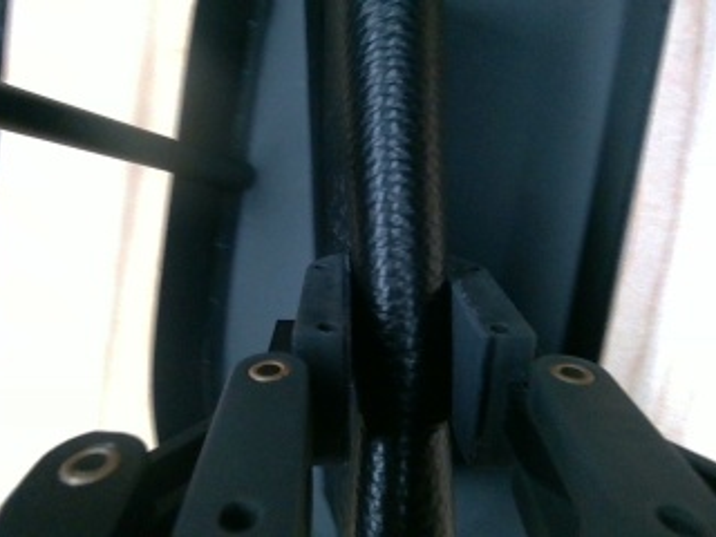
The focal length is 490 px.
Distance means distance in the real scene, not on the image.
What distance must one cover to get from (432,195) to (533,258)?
2.77 inches

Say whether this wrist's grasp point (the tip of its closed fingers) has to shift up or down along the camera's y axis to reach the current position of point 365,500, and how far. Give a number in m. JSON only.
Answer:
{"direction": "down", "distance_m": 0.036}

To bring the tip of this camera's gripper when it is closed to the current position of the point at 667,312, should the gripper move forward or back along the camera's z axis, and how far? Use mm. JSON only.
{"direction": "forward", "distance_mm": 22}

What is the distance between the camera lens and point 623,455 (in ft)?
0.18

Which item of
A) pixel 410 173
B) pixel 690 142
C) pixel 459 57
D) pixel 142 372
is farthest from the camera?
pixel 142 372

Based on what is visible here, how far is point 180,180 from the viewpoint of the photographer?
0.606 feet

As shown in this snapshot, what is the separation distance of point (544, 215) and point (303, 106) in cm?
10.2

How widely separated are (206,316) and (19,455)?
200mm

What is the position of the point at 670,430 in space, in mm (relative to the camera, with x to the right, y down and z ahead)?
(86, 45, 135)

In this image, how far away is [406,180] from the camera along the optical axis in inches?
3.67

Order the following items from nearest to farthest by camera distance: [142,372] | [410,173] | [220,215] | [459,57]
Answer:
[410,173] → [459,57] → [220,215] → [142,372]

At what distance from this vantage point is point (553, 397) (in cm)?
6.8

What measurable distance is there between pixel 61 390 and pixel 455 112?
0.26 meters

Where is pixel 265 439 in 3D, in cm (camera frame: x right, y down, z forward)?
(-1.1, 2.1, 5.8)

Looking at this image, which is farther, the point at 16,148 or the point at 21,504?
the point at 16,148

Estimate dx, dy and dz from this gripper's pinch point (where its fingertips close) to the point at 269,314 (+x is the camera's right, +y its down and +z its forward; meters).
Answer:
(-0.043, 0.011, 0.086)

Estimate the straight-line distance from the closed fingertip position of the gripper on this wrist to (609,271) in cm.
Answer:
7.2

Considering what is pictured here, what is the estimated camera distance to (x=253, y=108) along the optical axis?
20.4 cm

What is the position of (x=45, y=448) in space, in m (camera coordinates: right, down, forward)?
(-0.187, 0.108, 0.284)

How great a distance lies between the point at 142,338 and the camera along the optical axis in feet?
0.80

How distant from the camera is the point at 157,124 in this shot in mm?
239

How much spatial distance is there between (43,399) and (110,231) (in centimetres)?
11.8

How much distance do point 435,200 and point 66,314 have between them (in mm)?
260

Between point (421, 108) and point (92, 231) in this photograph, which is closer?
point (421, 108)

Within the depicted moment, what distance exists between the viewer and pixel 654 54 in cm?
13.7

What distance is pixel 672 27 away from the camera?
0.445 ft

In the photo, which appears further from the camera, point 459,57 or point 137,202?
point 137,202
